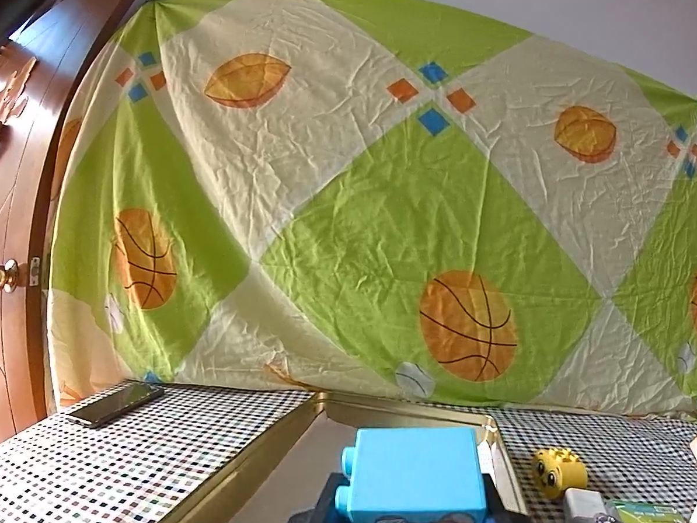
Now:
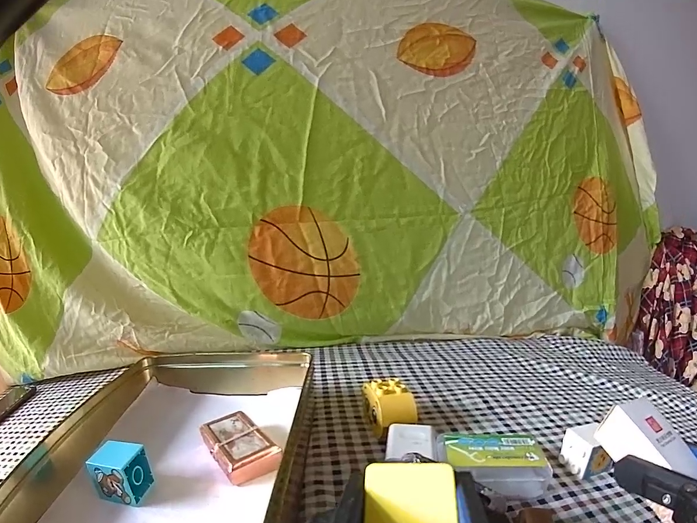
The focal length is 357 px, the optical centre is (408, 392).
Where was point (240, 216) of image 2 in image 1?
[415, 272]
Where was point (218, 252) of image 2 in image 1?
[390, 302]
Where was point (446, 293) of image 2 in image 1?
[584, 372]
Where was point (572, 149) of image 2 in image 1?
[692, 240]
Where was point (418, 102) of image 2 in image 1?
[573, 187]
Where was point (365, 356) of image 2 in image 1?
[513, 422]
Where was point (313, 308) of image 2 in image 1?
[472, 371]
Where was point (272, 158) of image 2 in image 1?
[449, 222]
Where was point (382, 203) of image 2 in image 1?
[541, 281]
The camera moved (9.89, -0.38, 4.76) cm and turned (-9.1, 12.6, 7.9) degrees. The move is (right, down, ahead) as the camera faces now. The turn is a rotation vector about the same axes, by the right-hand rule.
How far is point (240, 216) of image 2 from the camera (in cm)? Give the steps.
In image 1: (415, 272)
Lens distortion: too large to triangulate
Estimated depth ~ 38.4 cm
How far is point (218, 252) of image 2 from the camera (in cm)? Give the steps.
In image 1: (390, 302)
Lens distortion: too large to triangulate
Estimated depth ~ 39.3 cm
